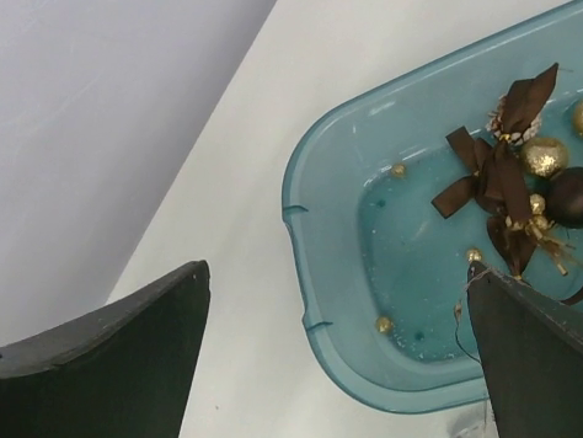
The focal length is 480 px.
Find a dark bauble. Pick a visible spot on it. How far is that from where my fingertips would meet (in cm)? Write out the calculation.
Where the fingertips would meet: at (336, 274), depth ≈ 14.9 cm
Dark bauble: at (578, 197), depth ≈ 35.0 cm
Ahead = object depth - fingertip depth = 35.0 - 14.9 = 20.1 cm
Right of the fingertips ≈ 17.6 cm
Down from the fingertips ≈ -3.3 cm
Straight-line distance = √(ahead² + right² + down²) = √(20.1² + 17.6² + (-3.3)²) = 26.9 cm
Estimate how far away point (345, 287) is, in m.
0.407
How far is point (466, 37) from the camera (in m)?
0.483
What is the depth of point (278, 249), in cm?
48.3
